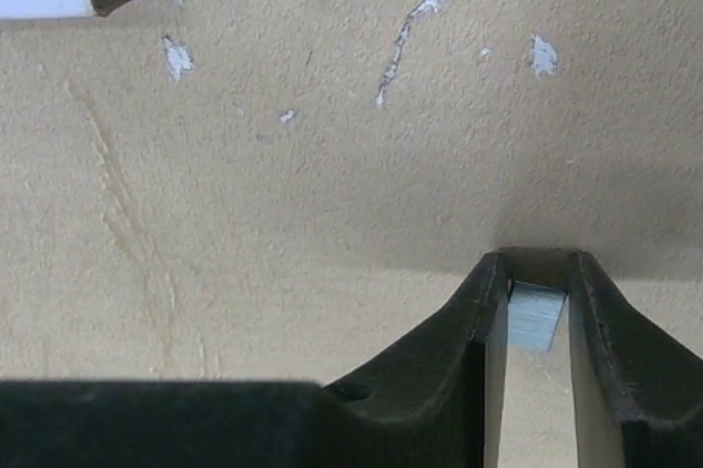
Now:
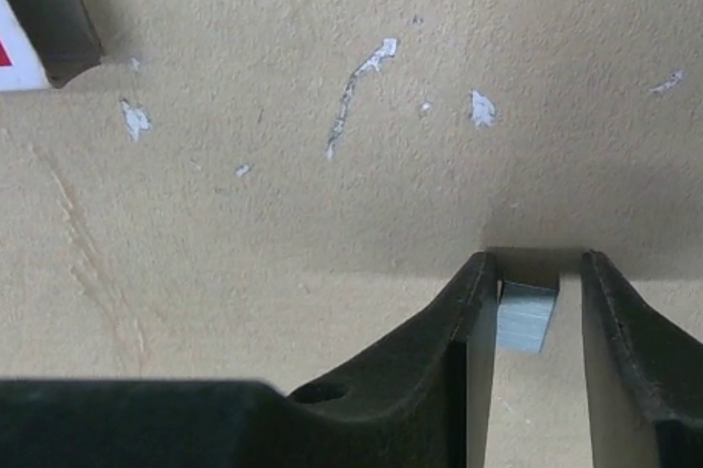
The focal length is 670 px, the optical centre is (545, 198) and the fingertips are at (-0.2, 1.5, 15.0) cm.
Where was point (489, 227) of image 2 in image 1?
[542, 184]
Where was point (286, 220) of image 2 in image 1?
[329, 171]
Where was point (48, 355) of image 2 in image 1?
[76, 307]
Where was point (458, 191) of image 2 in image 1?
[512, 144]
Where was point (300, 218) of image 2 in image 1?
[344, 169]
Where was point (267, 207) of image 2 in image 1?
[311, 157]
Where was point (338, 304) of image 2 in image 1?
[378, 262]
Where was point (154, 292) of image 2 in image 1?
[188, 244]
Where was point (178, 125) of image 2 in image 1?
[222, 65]
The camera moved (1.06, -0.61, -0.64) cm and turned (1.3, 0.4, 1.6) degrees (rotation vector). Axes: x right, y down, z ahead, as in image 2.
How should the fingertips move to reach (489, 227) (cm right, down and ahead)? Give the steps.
In image 1: (542, 184)
Lens distortion: small
Without the rotation = (542, 184) rotated by (-1.3, -0.4, -1.6) degrees = (537, 199)
Disparity in x = 537 − 489 = 48 px
Pixels from centre = 537 − 545 = -8 px
Depth = (focal length × move right − pixels from centre × move ahead) / disparity = (670 × 1.06 − (-8) × (-0.64)) / 48 = (710.2 − 5.12) / 48 = 705.08 / 48 = 14.7 cm
Right of the camera = (x − centre x) × depth / focal length = (489 − 545) × 14.7 / 670 = -1.2 cm
Down from the camera = (y − centre y) × depth / focal length = (227 − 198) × 14.7 / 670 = 0.6 cm
Offset = (right, down, depth) − fingertips = (-1.2, 0.6, 14.7) − (-0.2, 1.5, 15.0) = (-1.0, -0.9, -0.3) cm
If I closed now, would that point be between the fingertips? maybe
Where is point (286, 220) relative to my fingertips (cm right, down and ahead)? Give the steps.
In image 1: (329, 171)
Lens distortion: small
Without the rotation = (329, 171) rotated by (-1.3, -0.4, -1.6) degrees = (323, 192)
Disparity in x = 323 − 286 = 37 px
Pixels from centre = 323 − 545 = -222 px
Depth = (focal length × move right − pixels from centre × move ahead) / disparity = (670 × 1.06 − (-222) × (-0.64)) / 37 = (710.2 − 142.08) / 37 = 568.12 / 37 = 15.4 cm
Right of the camera = (x − centre x) × depth / focal length = (286 − 545) × 15.4 / 670 = -6.0 cm
Down from the camera = (y − centre y) × depth / focal length = (220 − 198) × 15.4 / 670 = 0.5 cm
Offset = (right, down, depth) − fingertips = (-6.0, 0.5, 15.4) − (-0.2, 1.5, 15.0) = (-5.8, -1.0, 0.4) cm
If I closed now, would that point be between the fingertips? no
